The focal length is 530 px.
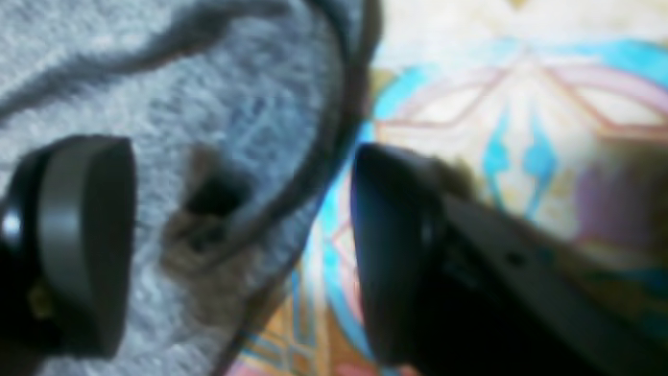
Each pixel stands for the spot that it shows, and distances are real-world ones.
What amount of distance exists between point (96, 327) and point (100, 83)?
101 mm

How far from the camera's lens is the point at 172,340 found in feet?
0.484

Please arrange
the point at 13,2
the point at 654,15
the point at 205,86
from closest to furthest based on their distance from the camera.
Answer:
the point at 654,15 < the point at 205,86 < the point at 13,2

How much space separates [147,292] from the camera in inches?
5.76

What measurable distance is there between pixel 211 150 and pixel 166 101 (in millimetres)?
18

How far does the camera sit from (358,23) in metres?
0.101

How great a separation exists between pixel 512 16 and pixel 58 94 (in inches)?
5.92

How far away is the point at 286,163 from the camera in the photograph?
4.42 inches

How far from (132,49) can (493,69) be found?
8.3 centimetres

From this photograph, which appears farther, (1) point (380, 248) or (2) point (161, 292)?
(2) point (161, 292)

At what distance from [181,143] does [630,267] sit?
0.321ft

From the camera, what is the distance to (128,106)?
5.87 inches

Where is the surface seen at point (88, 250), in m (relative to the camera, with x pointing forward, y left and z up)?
(0.078, 0.039, -0.010)

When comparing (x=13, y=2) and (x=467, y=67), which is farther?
(x=13, y=2)

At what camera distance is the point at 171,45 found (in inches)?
4.68

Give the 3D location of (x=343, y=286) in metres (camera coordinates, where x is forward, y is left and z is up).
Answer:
(0.126, -0.002, -0.023)

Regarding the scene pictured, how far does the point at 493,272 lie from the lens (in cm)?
7.3

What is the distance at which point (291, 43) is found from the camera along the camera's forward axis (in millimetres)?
99

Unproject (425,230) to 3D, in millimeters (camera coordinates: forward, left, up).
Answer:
(80, -13, -6)

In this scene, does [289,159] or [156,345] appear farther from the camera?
[156,345]

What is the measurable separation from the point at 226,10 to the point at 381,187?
0.146 feet

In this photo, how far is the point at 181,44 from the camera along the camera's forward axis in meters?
0.118

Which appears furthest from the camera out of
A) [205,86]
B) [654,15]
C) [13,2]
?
[13,2]
